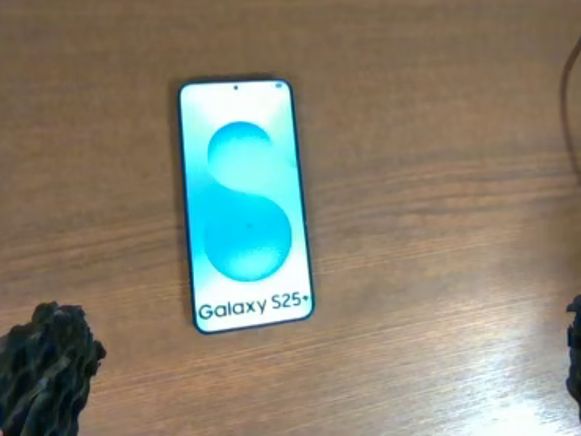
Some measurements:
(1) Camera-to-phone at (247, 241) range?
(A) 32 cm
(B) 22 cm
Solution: (A) 32 cm
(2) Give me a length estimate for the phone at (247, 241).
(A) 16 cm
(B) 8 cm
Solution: (A) 16 cm
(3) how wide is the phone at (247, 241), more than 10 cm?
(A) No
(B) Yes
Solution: (A) No
